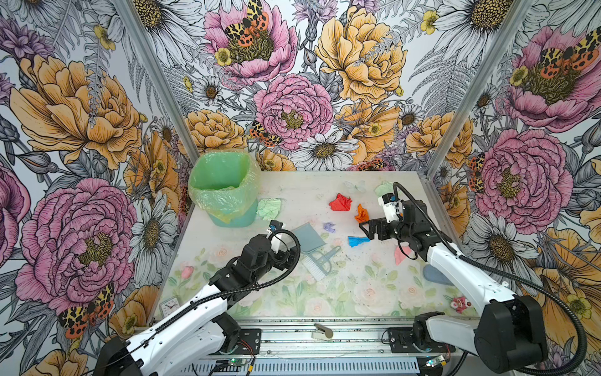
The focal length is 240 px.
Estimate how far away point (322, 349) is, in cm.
74.3
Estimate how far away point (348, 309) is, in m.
0.822
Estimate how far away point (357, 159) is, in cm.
121.5
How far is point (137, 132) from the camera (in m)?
0.781
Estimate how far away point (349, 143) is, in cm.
113.5
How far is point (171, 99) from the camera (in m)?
0.927
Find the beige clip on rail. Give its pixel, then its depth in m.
(324, 332), 0.754 m
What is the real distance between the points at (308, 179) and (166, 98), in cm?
68.9
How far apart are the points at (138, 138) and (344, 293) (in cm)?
87.9
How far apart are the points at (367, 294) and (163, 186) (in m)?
0.870
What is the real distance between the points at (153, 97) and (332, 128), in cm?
70.6
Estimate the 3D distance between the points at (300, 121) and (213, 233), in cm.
60.7
